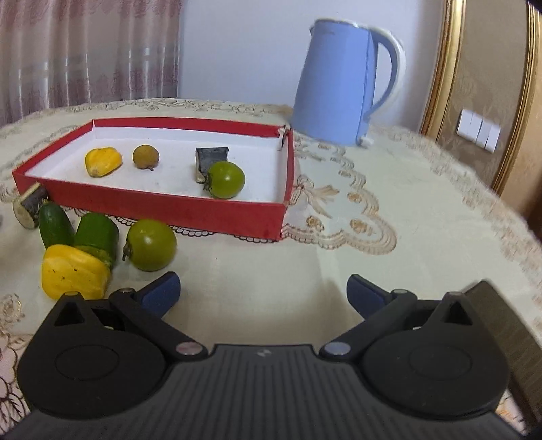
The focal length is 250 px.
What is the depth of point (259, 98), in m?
1.14
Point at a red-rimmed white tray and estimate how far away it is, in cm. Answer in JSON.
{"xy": [256, 153], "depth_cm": 32.7}
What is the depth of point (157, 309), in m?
0.10
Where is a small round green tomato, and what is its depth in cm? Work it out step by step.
Position in the image: (224, 176)
Opposite edges: (207, 180), (245, 180)
Size in pixels = 245 - 207 = 38 px
True size ≈ 3.4 cm
Distance from the camera = focal length * true size / size in pixels = 250 * 3.4 / 38 = 22.4 cm
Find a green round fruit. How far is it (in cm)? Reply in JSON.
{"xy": [151, 242], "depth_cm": 14.6}
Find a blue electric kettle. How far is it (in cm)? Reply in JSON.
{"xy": [334, 106], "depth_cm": 39.7}
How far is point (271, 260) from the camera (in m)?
0.18
